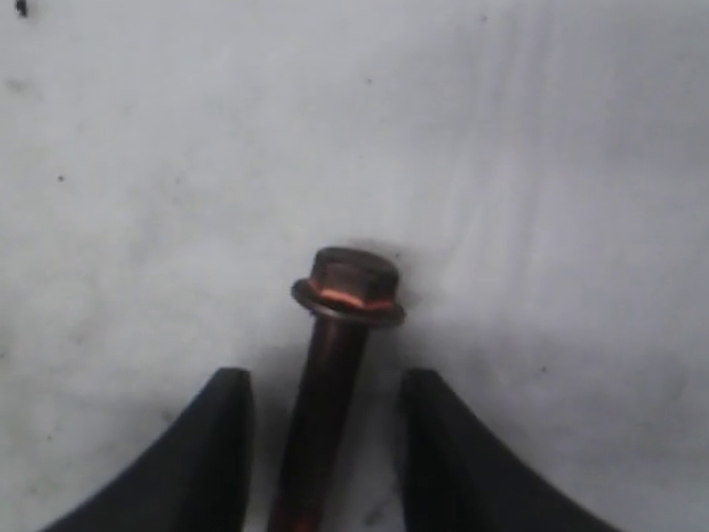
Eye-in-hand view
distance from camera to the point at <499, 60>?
around 12.0 cm
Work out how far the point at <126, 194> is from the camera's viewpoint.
around 13.0 cm
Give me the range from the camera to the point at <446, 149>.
around 12.3 cm
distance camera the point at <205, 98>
around 12.6 cm
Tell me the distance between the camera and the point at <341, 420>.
around 12.1 cm
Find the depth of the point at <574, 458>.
around 12.6 cm
